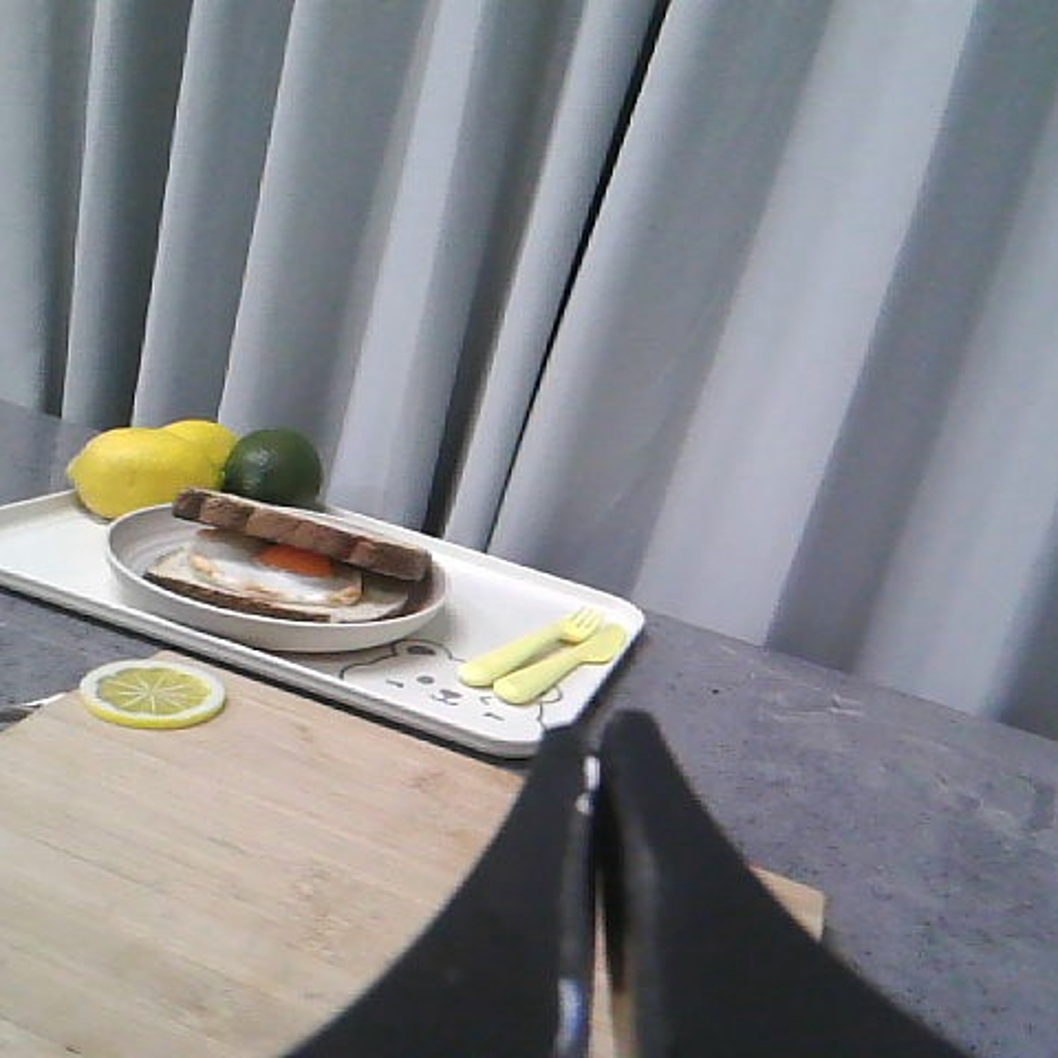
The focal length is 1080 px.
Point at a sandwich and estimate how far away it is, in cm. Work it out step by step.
Location: (265, 560)
Opposite edges: (188, 540), (415, 597)
Size in pixels = √((415 − 188)² + (597 − 540)²) = 234 px
Actual size ≈ 13.4 cm
Distance = focal length × actual size / size in pixels = 1080 × 13.4 / 234 = 61.8 cm
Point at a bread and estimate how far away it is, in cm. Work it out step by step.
Location: (294, 527)
Opposite edges: (177, 496), (428, 566)
Size in pixels = √((428 − 177)² + (566 − 496)²) = 261 px
Actual size ≈ 14.5 cm
Distance = focal length × actual size / size in pixels = 1080 × 14.5 / 261 = 60.0 cm
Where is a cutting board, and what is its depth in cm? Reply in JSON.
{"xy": [113, 891], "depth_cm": 35.4}
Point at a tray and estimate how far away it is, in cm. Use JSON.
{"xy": [38, 549], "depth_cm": 64.1}
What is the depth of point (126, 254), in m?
0.912
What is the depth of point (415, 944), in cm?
7.4
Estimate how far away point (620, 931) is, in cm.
8.8
